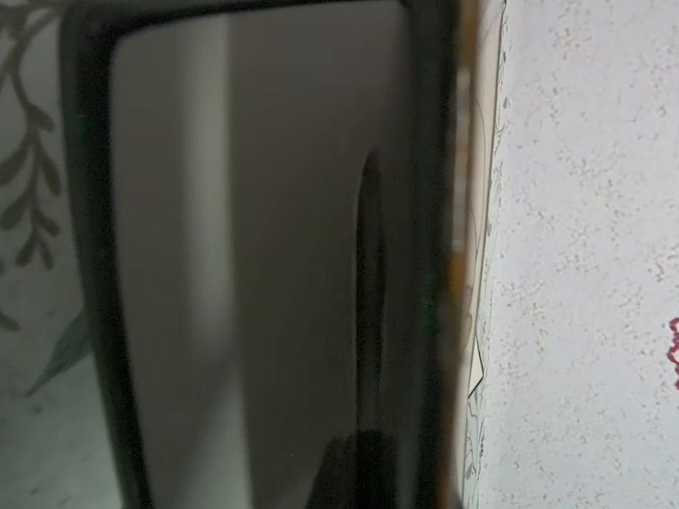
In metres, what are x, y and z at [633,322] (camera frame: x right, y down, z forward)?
(0.301, 0.064, 0.477)

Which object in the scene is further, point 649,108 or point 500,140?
point 500,140

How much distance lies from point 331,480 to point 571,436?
57.6 cm

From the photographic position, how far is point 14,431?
101 millimetres

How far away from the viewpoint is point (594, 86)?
0.420 meters

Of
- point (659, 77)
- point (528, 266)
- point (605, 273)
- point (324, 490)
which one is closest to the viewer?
point (324, 490)

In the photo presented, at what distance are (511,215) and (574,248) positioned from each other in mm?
71

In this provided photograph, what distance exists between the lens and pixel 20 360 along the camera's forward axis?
0.099 m

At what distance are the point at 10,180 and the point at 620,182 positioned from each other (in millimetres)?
482

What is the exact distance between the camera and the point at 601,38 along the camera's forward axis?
40.3 cm

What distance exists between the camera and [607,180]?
0.443 meters

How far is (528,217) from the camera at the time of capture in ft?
1.624

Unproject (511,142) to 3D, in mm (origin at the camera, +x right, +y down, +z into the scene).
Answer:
(179, -110, 476)

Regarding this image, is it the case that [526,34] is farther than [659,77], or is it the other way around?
[526,34]

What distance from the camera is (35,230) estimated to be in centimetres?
9.5

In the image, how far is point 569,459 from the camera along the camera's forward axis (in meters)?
0.568

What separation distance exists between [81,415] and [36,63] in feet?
0.223

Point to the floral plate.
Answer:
(451,137)
